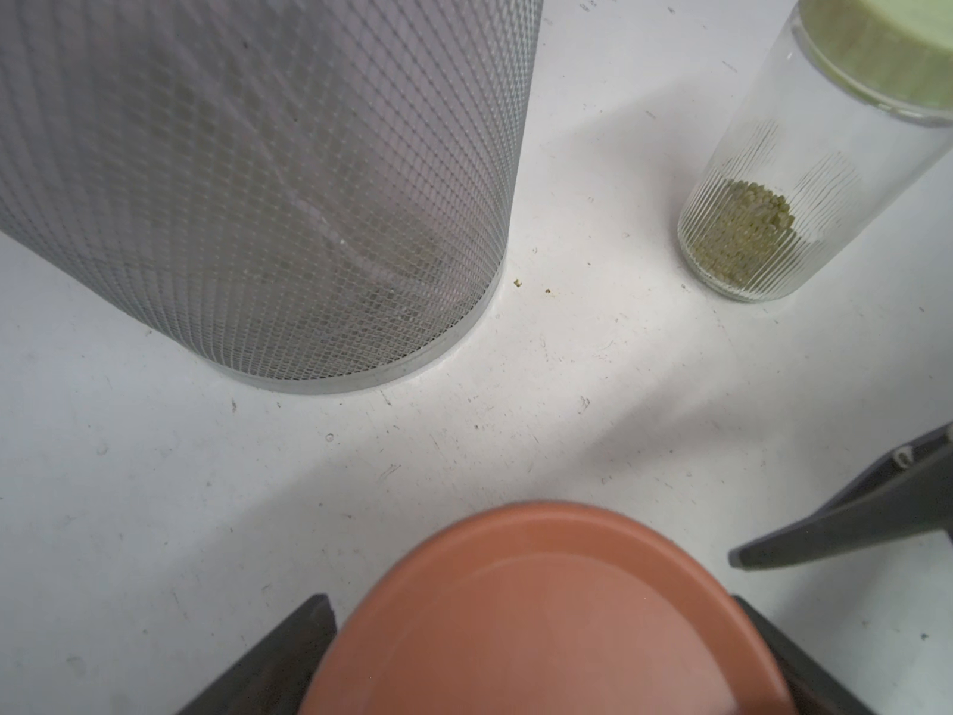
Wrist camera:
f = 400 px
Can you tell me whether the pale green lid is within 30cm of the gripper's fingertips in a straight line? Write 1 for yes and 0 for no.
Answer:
1
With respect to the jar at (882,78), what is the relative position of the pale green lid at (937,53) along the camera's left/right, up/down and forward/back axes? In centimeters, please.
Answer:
right 0.7; up 0.0; back 1.0
